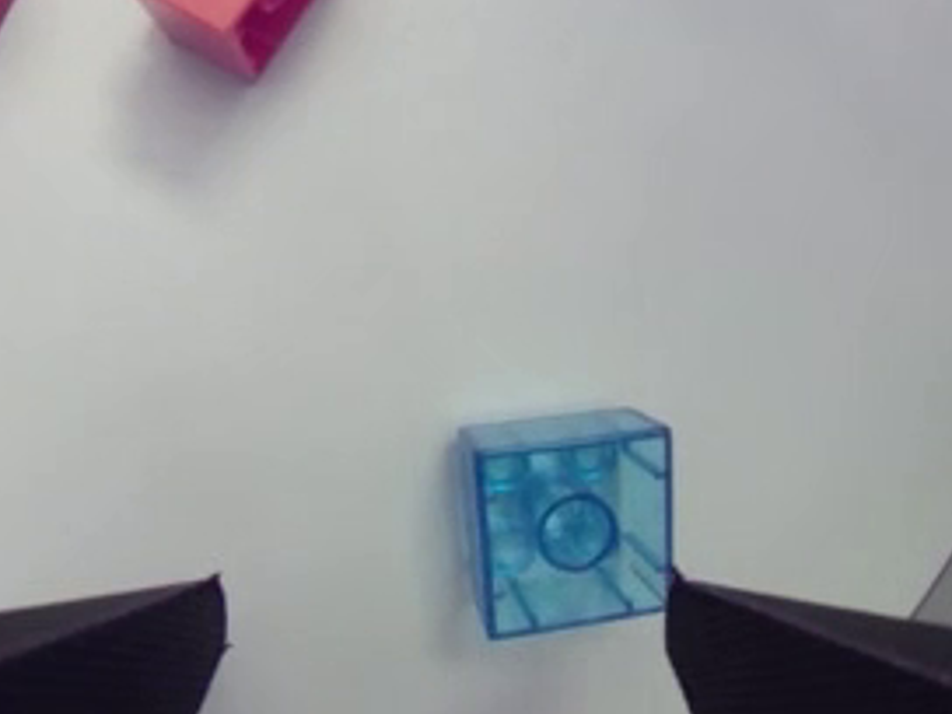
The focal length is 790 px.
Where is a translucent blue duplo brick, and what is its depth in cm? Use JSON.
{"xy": [565, 474], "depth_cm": 11.6}
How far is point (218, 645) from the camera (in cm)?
11.0
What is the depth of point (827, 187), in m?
0.141
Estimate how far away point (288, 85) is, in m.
0.127
